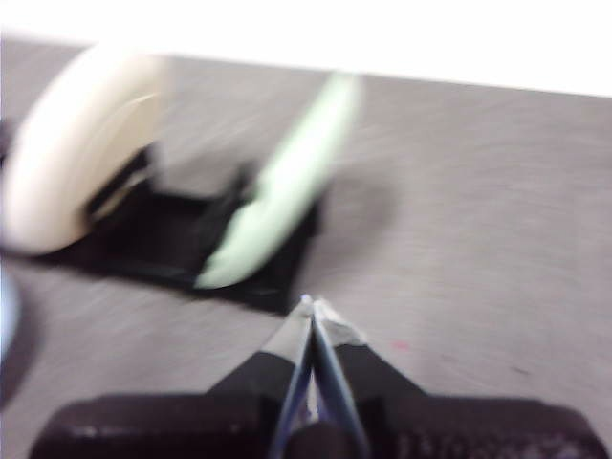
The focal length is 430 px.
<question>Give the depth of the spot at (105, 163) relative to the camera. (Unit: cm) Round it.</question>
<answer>It's roughly 34 centimeters from the lens.</answer>
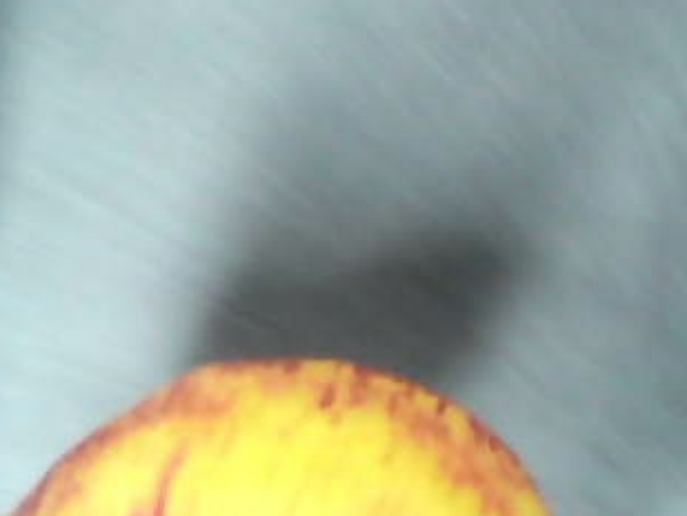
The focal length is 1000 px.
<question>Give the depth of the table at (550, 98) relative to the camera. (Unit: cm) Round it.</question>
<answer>It's roughly 16 centimeters from the lens.</answer>
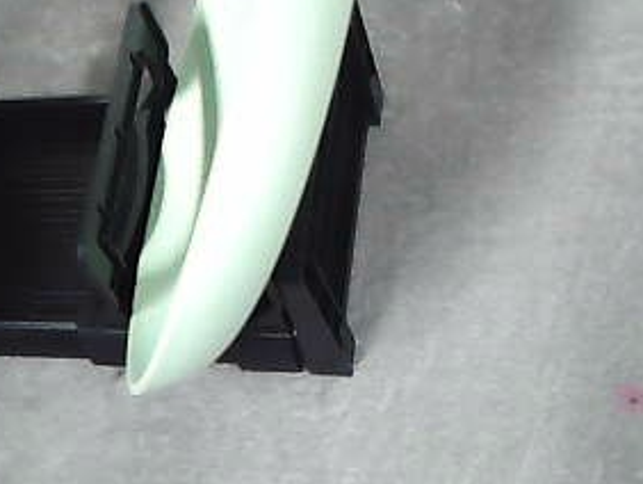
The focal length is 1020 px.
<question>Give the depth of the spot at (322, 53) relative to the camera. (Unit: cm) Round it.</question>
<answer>It's roughly 24 centimeters from the lens.</answer>
